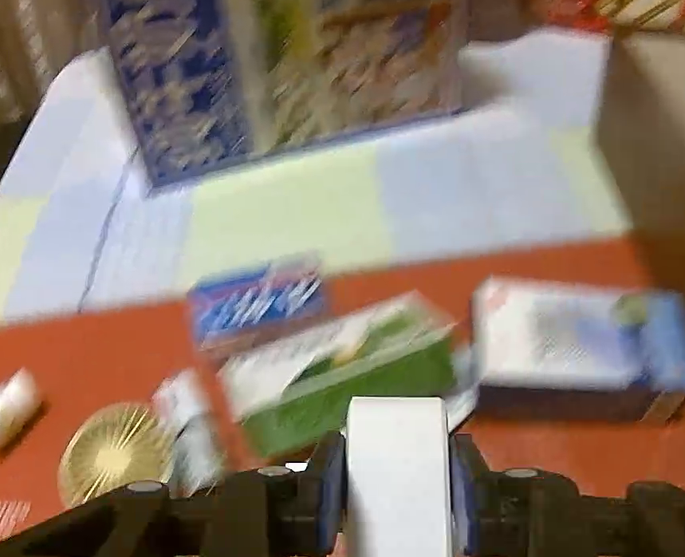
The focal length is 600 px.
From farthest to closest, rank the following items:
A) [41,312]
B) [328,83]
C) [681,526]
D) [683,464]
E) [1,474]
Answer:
[328,83], [41,312], [1,474], [683,464], [681,526]

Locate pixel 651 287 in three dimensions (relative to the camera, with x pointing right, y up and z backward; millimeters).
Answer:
(203, -5, -357)

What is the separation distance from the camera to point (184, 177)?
1.547 ft

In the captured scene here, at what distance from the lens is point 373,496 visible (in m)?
0.12

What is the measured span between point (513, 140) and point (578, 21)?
26.1 cm

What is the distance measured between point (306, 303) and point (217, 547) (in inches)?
10.45

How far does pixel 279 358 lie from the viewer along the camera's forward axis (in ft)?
1.02

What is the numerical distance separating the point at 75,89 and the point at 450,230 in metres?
0.48

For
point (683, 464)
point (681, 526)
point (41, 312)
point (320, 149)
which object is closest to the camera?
point (681, 526)

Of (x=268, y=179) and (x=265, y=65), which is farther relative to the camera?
(x=268, y=179)

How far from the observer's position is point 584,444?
28.9cm

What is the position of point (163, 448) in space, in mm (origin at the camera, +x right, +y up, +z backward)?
(-90, -83, -278)

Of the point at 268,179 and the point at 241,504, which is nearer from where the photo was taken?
the point at 241,504

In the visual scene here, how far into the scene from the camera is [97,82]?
2.061 ft

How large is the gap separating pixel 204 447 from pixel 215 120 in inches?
10.25

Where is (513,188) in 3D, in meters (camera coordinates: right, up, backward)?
(0.129, 0.069, -0.436)

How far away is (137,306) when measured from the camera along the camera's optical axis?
39.1 centimetres

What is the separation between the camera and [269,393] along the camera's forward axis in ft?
0.94

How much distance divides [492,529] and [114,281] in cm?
36.7

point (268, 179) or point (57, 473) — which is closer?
point (57, 473)

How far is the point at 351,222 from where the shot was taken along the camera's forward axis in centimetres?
42.5

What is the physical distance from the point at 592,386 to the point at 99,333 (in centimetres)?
30.7

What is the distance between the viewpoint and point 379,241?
16.08 inches
